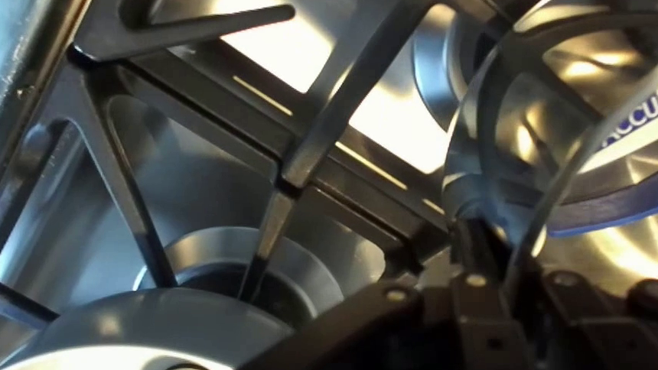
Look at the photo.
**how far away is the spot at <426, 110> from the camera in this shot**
About 31.9cm.

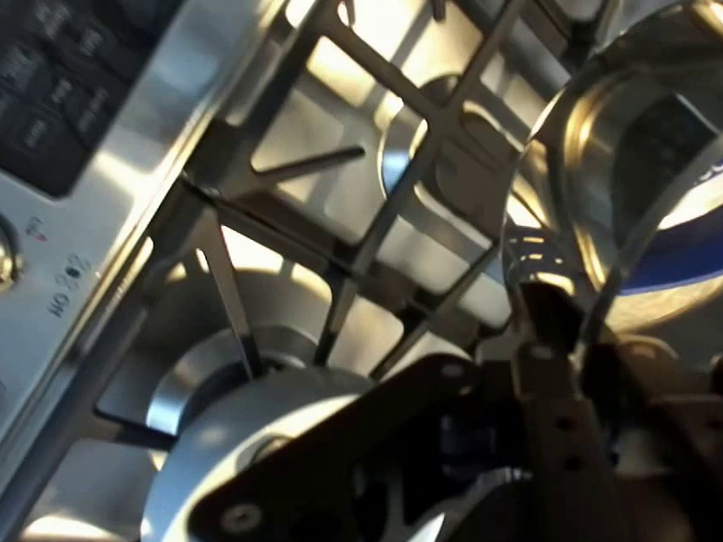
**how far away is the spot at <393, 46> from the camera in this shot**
About 38.0cm.

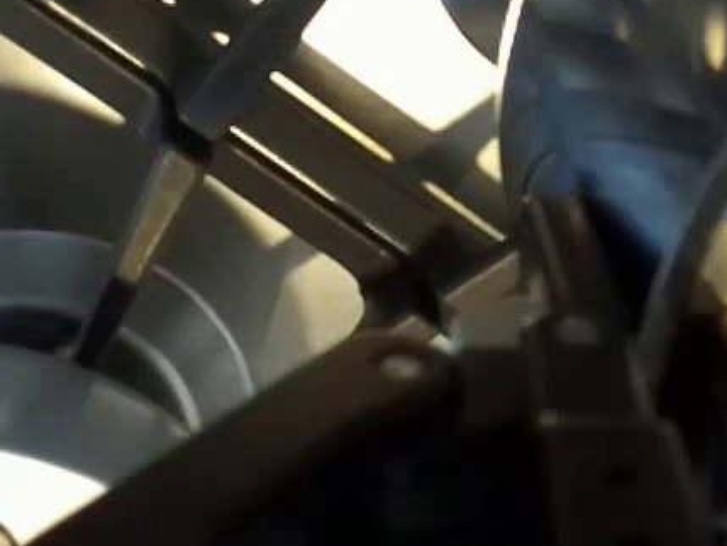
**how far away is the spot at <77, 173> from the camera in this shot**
About 36.5cm.

